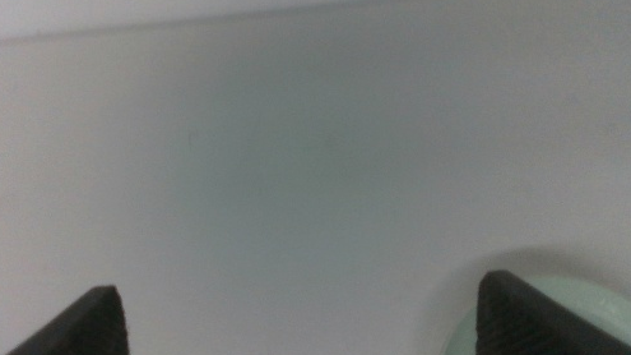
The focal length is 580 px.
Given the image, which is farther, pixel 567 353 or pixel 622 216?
pixel 622 216

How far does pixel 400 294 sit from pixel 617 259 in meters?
0.185

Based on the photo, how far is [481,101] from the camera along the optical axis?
553mm

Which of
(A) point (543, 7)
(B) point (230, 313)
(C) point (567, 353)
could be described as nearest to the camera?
(C) point (567, 353)

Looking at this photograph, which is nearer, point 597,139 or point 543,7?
point 597,139

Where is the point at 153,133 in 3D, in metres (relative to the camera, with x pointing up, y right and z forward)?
(0.037, -0.138, 0.485)

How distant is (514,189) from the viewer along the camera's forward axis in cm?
50.6

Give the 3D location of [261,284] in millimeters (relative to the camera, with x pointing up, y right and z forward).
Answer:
(-80, -40, 430)

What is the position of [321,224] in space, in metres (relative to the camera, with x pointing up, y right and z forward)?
(-0.037, 0.005, 0.463)

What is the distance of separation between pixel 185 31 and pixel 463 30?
0.279 metres

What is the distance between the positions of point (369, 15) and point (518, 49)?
6.09 inches

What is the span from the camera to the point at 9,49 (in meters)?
0.499

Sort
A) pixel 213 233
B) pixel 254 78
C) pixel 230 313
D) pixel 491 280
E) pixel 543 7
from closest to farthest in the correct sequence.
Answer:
pixel 491 280, pixel 230 313, pixel 213 233, pixel 254 78, pixel 543 7

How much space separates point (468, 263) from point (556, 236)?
82 millimetres

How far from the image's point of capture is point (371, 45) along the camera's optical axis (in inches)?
22.37

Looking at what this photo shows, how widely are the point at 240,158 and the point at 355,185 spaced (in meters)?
0.099

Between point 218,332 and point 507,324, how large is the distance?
0.330 m

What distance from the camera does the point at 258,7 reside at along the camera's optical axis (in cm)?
52.9

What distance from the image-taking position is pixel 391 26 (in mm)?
584

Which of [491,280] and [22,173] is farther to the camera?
[22,173]

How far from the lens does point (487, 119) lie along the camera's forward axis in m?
0.543

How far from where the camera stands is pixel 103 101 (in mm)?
494

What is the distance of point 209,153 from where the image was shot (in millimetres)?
482
